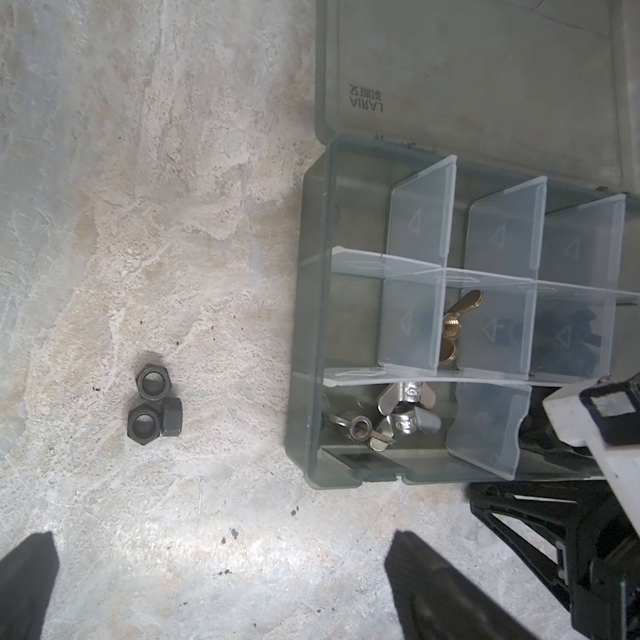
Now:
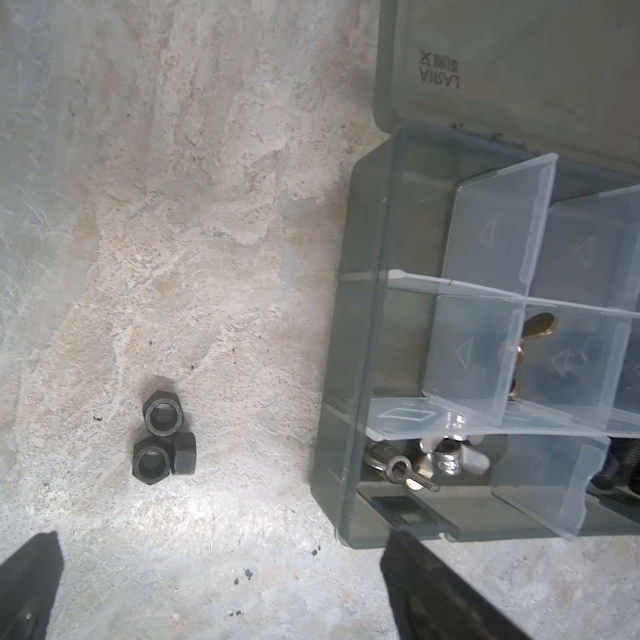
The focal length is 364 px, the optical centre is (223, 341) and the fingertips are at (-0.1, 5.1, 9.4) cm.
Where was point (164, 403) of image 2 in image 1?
[153, 372]
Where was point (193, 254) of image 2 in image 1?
[175, 248]
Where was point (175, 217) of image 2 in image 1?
[159, 217]
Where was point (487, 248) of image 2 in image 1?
[416, 234]
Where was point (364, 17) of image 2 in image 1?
[306, 62]
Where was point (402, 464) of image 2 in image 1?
[363, 423]
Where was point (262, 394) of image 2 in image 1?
[239, 367]
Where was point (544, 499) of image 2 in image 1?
[489, 451]
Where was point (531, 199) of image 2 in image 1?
[443, 192]
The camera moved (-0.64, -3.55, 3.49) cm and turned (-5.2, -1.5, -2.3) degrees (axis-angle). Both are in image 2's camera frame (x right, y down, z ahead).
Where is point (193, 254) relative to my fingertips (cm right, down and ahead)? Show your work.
Match in image 1: (175, 248)
Lens distortion: small
Without the rotation = (175, 248) rotated by (5.2, 1.5, 2.3) degrees = (188, 210)
Disparity in y = 210 - 254 = -44 px
Pixels from centre = 210 - 341 = -131 px
Depth = (focal length × move down - pixels from centre × move ahead) / disparity = (364 × (-3.55) - (-131) × 3.49) / (-44) = (-1292.2 - (-457.19)) / (-44) = -835.01 / (-44) = 19.0 cm
Right of the camera ≈ -1.6 cm
Down from the camera ≈ -4.2 cm
From the fingertips = (right, down, depth) - fingertips = (-1.6, -4.2, 19.0) - (-0.1, 5.1, 9.4) = (-1.5, -9.3, 9.6) cm
Would closing now pinch that exact spot? no
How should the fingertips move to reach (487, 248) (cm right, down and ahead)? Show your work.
Match in image 1: (416, 234)
Lens distortion: small
Without the rotation = (416, 234) rotated by (5.2, 1.5, 2.3) degrees = (440, 204)
Disparity in x = 440 - 487 = -47 px
Pixels from centre = 440 - 223 = 217 px
Depth = (focal length × move right - pixels from centre × move ahead) / disparity = (364 × (-0.64) - 217 × 3.49) / (-47) = (-232.96 - 757.33) / (-47) = -990.29 / (-47) = 21.1 cm
Right of the camera ≈ 15.4 cm
Down from the camera ≈ -5.1 cm
From the fingertips = (right, down, depth) - fingertips = (15.4, -5.1, 21.1) - (-0.1, 5.1, 9.4) = (15.5, -10.2, 11.7) cm
Would closing now pinch that exact spot? no
